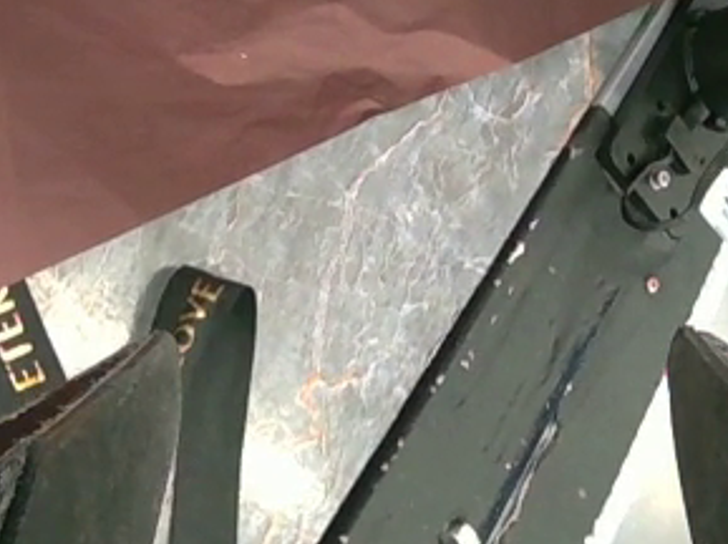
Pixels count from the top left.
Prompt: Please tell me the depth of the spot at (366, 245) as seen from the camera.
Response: 40.5 cm.

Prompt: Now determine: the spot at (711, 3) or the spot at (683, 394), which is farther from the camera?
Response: The spot at (711, 3).

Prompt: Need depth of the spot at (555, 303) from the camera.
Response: 46.0 cm.

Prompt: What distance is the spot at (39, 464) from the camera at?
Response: 9.9 cm.

